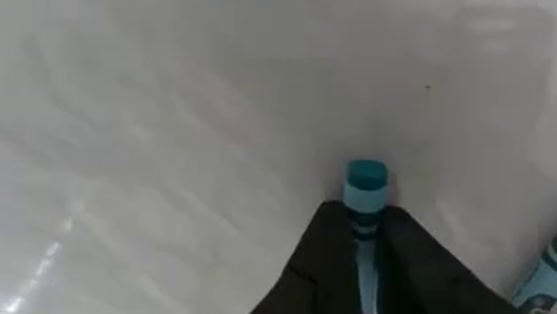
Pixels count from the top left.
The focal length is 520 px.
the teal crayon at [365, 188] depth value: 0.10 m.
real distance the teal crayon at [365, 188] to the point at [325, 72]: 0.02 m.
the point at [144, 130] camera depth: 0.10 m.
